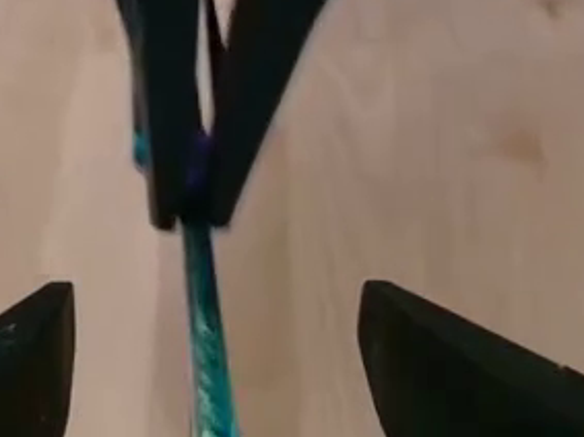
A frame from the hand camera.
estimated depth of the spot at pixel (535, 36) = 30.1 centimetres
estimated depth of the spot at pixel (510, 297) = 23.6 centimetres
estimated depth of the spot at pixel (58, 184) = 25.8 centimetres
estimated depth of the spot at pixel (190, 116) = 12.9 centimetres
estimated depth of the spot at pixel (184, 227) = 13.0 centimetres
estimated depth of the spot at pixel (267, 104) = 13.3 centimetres
the spot at pixel (345, 289) depth = 23.6 centimetres
the spot at pixel (535, 36) → the spot at pixel (190, 116) length = 21.6 centimetres
